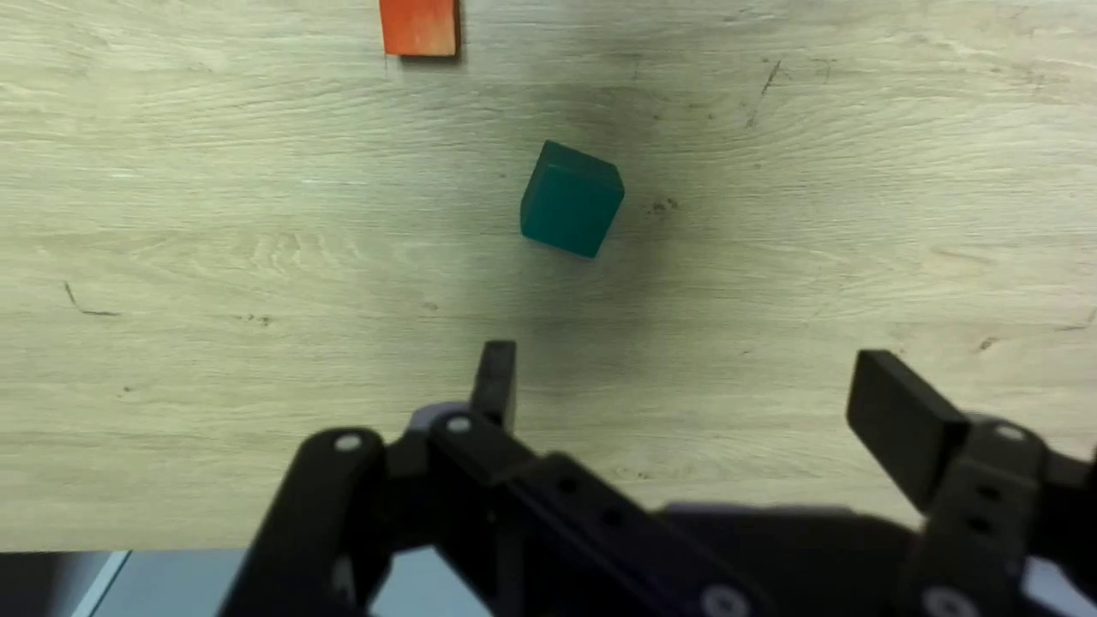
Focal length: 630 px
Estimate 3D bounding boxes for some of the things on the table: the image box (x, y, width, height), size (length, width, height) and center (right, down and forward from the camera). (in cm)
1. green cube: [520, 141, 104, 117]; [5.5, 5.4, 4.8]; [1.2, -7.4, 40.2] cm

